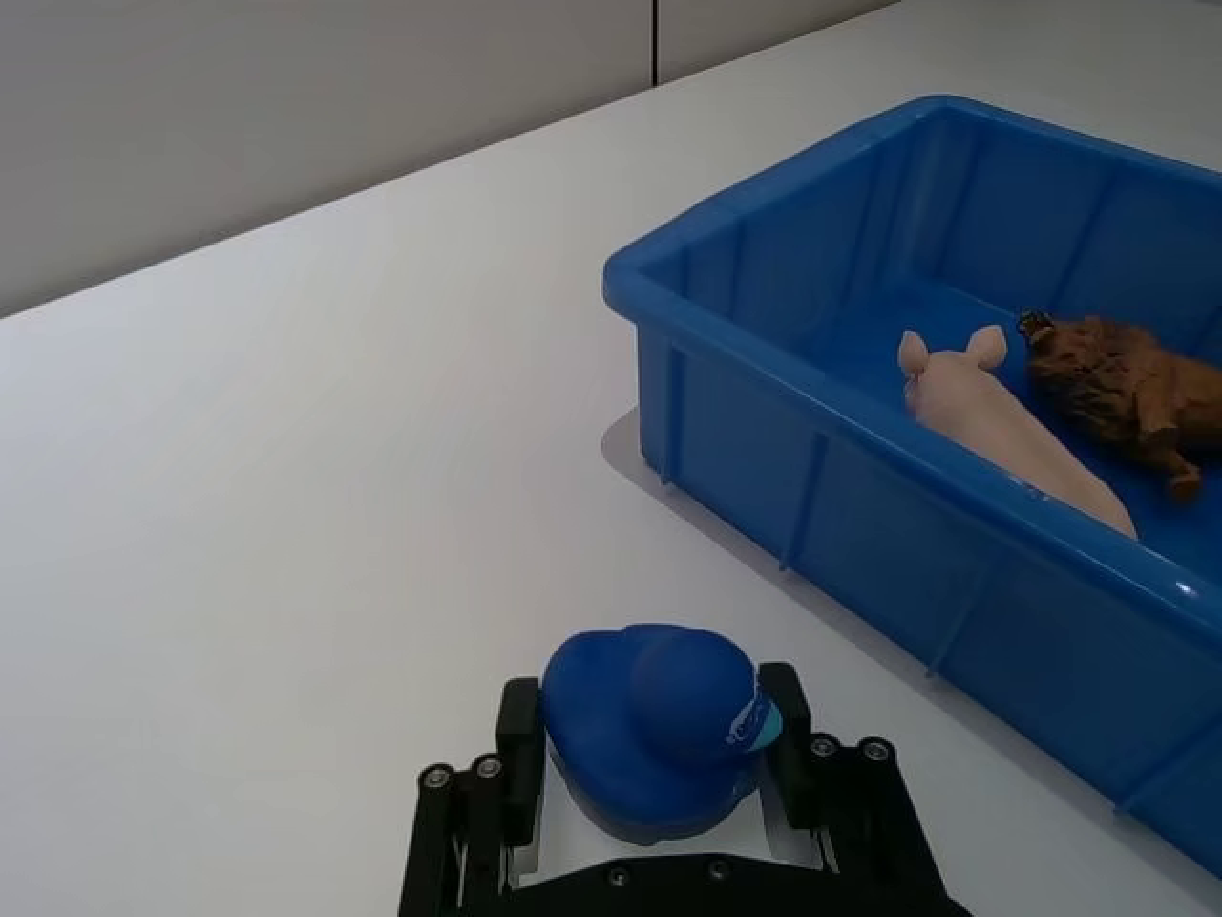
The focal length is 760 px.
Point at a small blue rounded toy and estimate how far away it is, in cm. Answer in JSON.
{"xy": [659, 717], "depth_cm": 14.4}
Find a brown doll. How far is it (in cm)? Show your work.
Pixel: (1142, 400)
Endpoints: (1087, 434), (1156, 341)
Size in the image = sqrt((1156 - 1087)^2 + (434 - 341)^2) = 116 px
Physical size ≈ 3.3 cm
Depth = focal length * physical size / size in the image = 760 * 3.3 / 116 = 21.6 cm
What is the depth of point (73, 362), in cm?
28.8
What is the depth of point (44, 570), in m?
0.22
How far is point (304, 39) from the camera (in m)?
0.34
